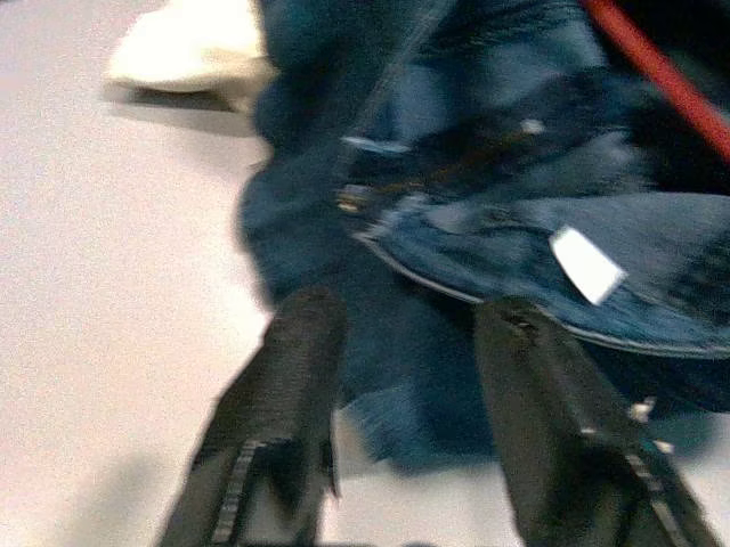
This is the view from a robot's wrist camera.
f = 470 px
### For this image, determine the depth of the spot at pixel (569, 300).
Approx. 154 millimeters

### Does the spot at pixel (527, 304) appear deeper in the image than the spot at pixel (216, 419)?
Yes

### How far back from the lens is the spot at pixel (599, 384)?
Approx. 69 millimeters

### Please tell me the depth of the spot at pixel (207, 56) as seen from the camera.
Approx. 371 millimeters

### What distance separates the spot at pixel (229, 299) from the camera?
Approx. 252 millimeters

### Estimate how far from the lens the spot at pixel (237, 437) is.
Approx. 60 millimeters

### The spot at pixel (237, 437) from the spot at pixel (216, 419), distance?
Approx. 5 millimeters

